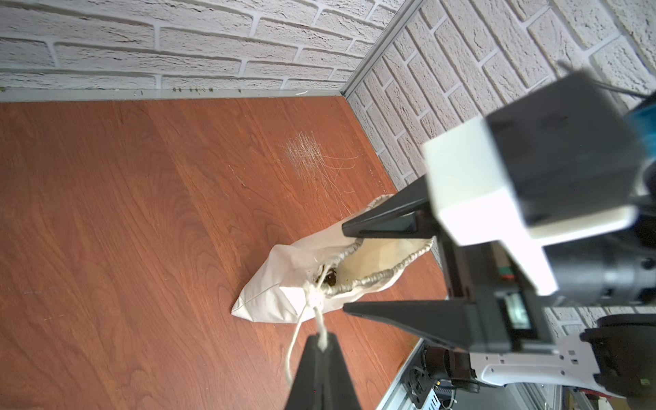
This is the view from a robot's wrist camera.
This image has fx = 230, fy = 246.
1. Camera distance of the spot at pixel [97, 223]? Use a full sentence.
The camera sees the spot at pixel [97, 223] at a depth of 33.5 cm.
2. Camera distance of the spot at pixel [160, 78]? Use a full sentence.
The camera sees the spot at pixel [160, 78] at a depth of 45.3 cm.
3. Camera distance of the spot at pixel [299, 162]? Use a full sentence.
The camera sees the spot at pixel [299, 162] at a depth of 58.7 cm.
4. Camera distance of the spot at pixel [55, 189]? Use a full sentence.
The camera sees the spot at pixel [55, 189] at a depth of 32.4 cm.
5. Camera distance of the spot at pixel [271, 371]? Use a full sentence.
The camera sees the spot at pixel [271, 371] at a depth of 38.4 cm.
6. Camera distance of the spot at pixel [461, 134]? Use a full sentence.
The camera sees the spot at pixel [461, 134] at a depth of 8.2 cm.
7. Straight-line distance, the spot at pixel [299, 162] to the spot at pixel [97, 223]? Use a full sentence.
Measured in 3D, the distance from the spot at pixel [299, 162] to the spot at pixel [97, 223] is 39.1 cm.
